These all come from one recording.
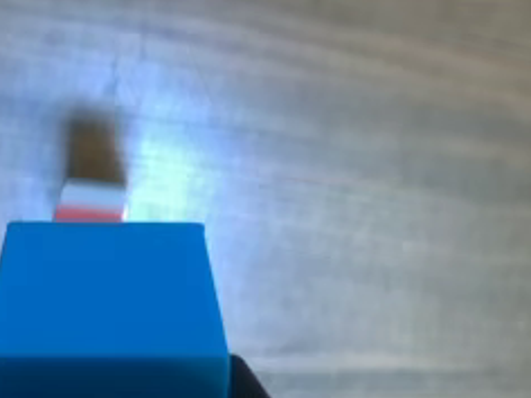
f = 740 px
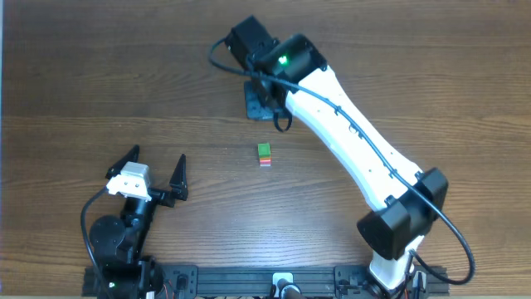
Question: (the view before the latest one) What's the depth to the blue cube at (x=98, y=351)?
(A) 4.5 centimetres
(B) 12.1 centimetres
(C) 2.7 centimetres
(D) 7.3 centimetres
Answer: (D) 7.3 centimetres

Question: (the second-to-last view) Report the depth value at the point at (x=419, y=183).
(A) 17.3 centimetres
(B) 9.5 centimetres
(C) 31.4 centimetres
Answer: (C) 31.4 centimetres

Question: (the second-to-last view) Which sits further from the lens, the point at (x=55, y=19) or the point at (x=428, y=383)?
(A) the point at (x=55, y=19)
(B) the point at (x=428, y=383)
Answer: (B) the point at (x=428, y=383)

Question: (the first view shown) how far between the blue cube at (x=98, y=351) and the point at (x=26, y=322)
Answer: 0.8 centimetres

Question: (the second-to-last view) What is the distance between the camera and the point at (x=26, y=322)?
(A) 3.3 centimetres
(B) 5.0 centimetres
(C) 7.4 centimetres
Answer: (C) 7.4 centimetres

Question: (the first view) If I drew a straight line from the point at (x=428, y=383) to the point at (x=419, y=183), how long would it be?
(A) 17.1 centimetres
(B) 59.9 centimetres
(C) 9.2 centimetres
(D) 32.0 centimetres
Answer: (C) 9.2 centimetres

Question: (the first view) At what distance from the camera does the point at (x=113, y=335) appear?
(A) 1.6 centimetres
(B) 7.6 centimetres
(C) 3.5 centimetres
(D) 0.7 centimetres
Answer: (B) 7.6 centimetres

